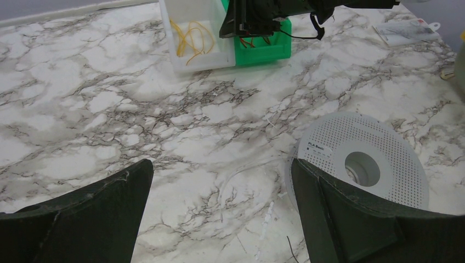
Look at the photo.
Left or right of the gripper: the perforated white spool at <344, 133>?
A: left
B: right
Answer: B: right
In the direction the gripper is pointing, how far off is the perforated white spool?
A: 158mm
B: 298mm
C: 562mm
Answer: A: 158mm
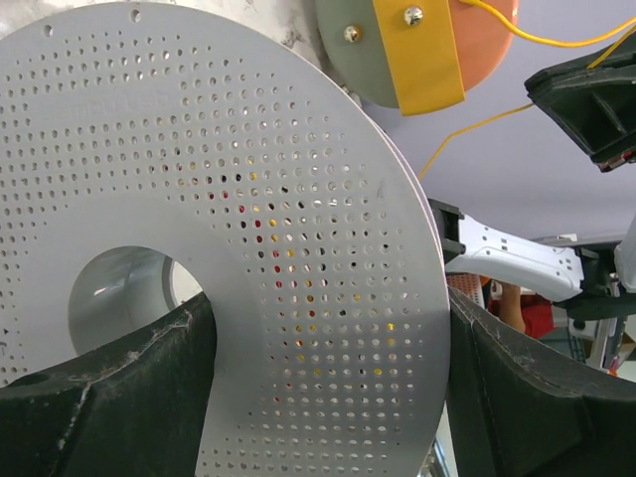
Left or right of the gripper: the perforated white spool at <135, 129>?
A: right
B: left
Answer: B: left
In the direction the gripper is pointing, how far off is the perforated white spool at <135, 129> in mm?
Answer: 19mm
